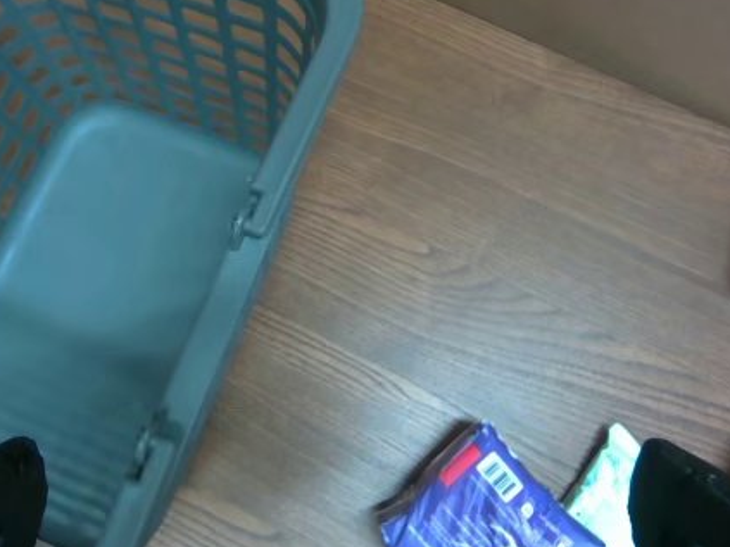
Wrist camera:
**left or right for the barcode at 492,468
Tell me briefly.**
Right for the barcode at 492,468.

**how far forward must the claw go to be level with the barcode at 492,468
[m] Tell me briefly.**
Something like 0.246 m.

